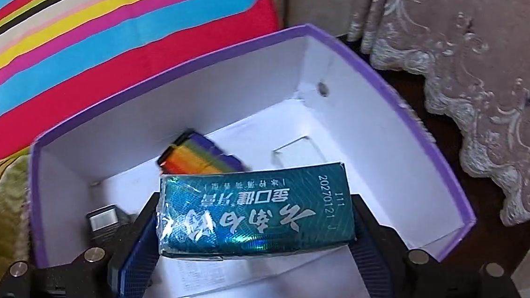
Input: I'm trying to tell which is farther from the camera, the teal foil-wrapped box at 287,209 or the purple-edged white cardboard box at 261,95.
Output: purple-edged white cardboard box
Input: For my lab report, what is the width of the teal foil-wrapped box at 287,209? Report lengths in m.
Output: 0.029
